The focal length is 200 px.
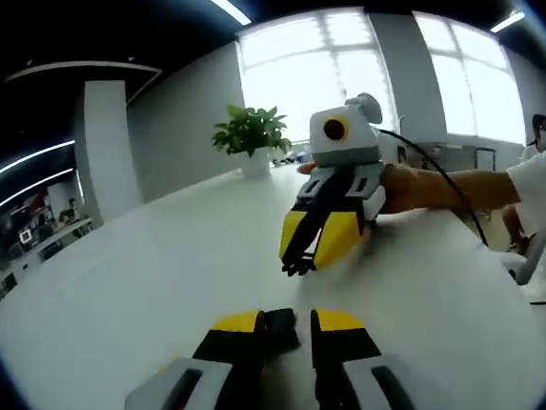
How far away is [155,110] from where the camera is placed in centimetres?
242.3

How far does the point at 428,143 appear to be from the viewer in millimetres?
1649

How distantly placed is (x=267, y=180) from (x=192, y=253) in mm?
504

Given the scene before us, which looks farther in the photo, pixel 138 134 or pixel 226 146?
pixel 138 134

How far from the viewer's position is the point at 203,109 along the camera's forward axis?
2.256m

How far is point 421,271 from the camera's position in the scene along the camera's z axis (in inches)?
4.87

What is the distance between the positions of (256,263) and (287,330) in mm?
101

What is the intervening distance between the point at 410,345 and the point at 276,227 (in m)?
0.225

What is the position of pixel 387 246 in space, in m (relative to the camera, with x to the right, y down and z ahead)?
(0.112, 0.040, 0.173)

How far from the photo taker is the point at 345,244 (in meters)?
0.131

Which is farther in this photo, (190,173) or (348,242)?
(190,173)

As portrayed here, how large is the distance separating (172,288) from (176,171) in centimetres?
279.6

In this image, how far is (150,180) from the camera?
2775 mm

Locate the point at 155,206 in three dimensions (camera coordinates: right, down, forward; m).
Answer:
(-0.486, 0.000, 0.738)

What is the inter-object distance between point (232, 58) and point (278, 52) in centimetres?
56.1

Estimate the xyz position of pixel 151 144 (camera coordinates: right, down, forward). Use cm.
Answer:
(-184.6, -94.1, 259.0)

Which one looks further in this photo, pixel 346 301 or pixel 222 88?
pixel 222 88

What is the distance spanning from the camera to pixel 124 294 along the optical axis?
0.166 meters

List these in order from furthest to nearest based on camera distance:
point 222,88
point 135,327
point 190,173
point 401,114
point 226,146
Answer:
point 190,173 → point 222,88 → point 401,114 → point 226,146 → point 135,327

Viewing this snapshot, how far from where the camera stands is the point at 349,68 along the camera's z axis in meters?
1.779

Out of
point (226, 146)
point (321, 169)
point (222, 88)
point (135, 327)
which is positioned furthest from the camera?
point (222, 88)

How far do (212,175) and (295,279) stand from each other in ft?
8.158

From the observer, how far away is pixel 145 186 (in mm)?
2831
